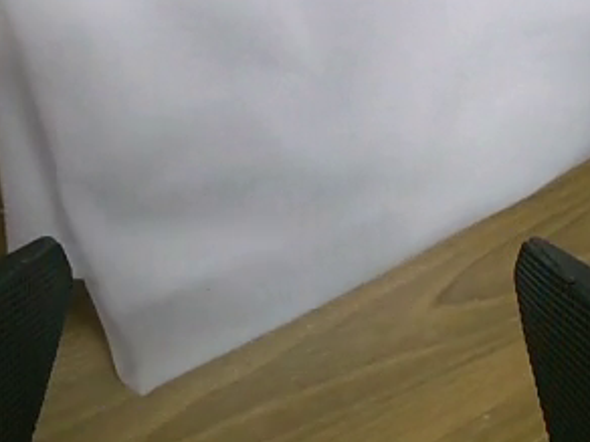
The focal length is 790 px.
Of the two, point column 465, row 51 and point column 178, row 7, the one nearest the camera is point column 178, row 7.
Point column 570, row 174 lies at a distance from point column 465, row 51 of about 9.1 cm.
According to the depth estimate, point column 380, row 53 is 19.5 cm from the camera.
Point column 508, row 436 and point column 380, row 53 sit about 15.0 cm from each other.
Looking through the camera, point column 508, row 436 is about 27.4 cm away.
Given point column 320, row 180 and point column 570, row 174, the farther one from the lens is point column 570, row 174.
